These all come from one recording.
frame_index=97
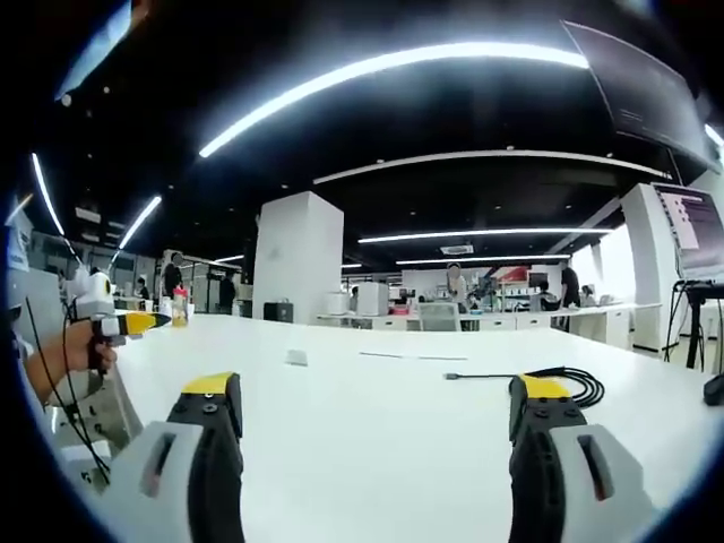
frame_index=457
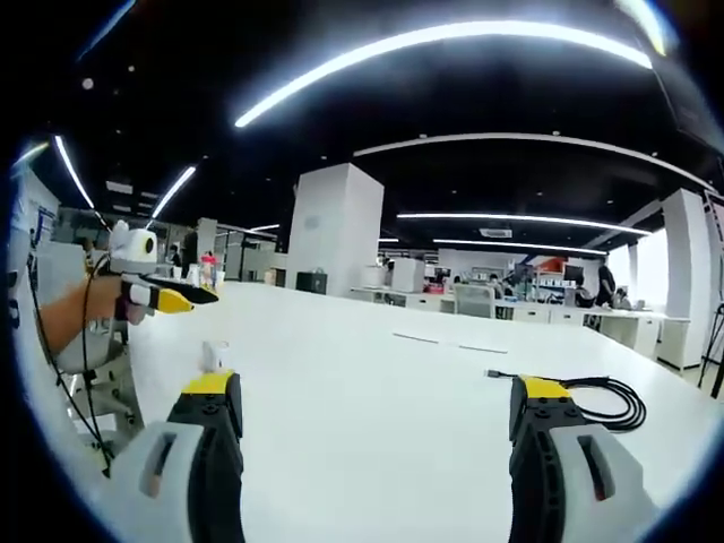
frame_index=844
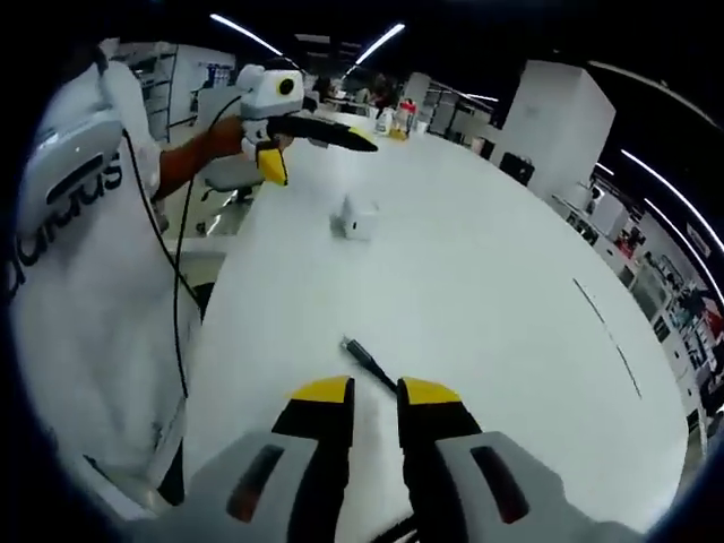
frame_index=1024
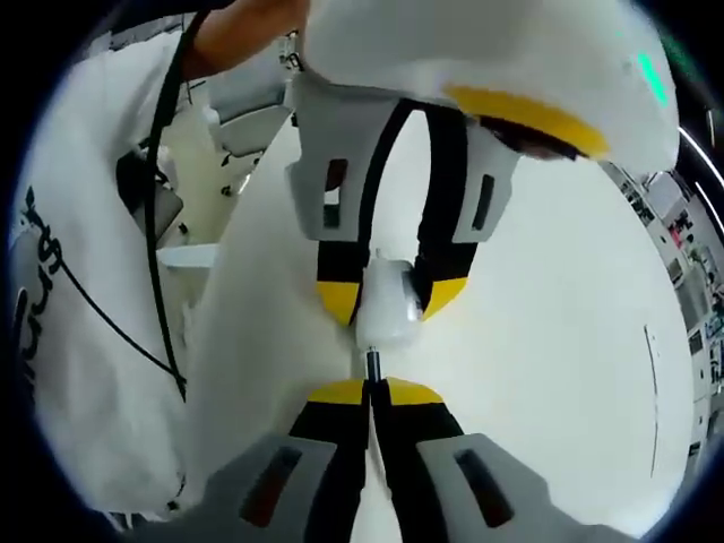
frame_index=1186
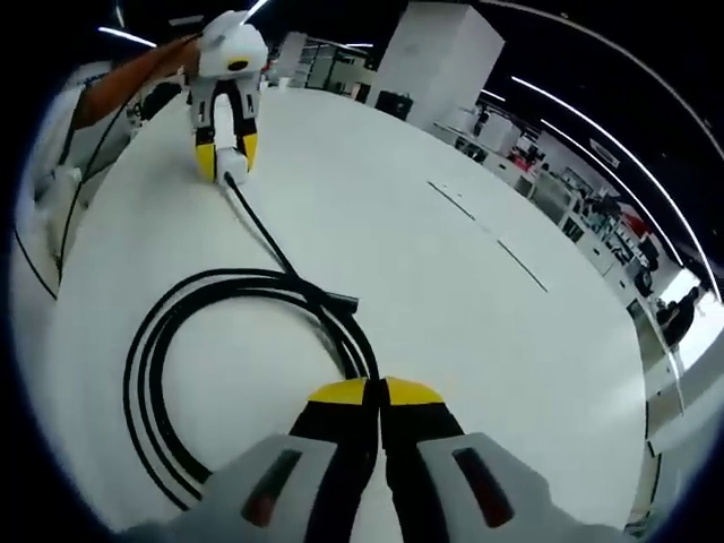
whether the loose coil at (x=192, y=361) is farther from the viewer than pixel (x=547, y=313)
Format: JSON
{"answer": false}
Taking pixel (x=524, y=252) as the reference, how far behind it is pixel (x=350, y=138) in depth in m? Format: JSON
{"answer_m": 0.128}
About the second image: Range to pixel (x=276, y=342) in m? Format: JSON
{"answer_m": 0.427}
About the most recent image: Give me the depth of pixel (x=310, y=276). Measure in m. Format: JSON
{"answer_m": 0.184}
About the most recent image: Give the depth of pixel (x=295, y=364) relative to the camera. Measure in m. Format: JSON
{"answer_m": 0.132}
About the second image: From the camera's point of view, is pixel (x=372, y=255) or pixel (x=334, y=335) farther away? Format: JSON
{"answer": "pixel (x=372, y=255)"}
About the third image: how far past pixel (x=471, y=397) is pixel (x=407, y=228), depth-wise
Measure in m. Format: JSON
{"answer_m": 0.160}
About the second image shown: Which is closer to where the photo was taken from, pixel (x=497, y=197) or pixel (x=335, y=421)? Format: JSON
{"answer": "pixel (x=335, y=421)"}
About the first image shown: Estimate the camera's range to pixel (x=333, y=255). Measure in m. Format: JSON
{"answer_m": 3.928}
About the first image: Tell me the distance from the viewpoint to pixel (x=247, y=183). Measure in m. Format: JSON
{"answer_m": 3.169}
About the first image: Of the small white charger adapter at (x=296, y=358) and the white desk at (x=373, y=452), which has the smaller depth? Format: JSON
{"answer": "white desk"}
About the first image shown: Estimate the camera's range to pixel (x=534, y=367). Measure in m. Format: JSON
{"answer_m": 0.381}
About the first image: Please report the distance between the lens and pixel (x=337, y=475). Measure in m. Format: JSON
{"answer_m": 0.136}
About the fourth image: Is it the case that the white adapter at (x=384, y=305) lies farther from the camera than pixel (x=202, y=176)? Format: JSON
{"answer": false}
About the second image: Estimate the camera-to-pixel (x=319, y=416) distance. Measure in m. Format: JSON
{"answer_m": 0.207}
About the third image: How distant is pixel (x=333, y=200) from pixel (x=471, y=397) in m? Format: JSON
{"answer_m": 0.292}
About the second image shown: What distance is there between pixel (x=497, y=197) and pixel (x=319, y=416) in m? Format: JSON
{"answer_m": 4.741}
